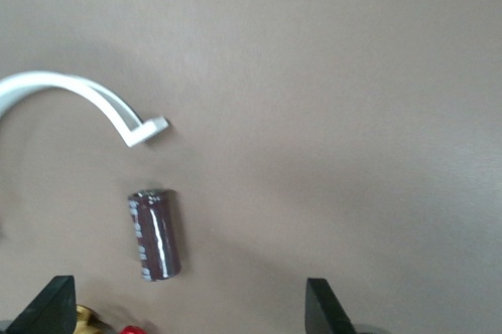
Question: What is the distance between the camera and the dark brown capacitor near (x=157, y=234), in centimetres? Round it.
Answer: Looks like 28 cm.

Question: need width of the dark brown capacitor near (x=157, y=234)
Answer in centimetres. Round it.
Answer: That'd be about 3 cm.

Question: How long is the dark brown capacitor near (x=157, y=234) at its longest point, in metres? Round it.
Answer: around 0.07 m

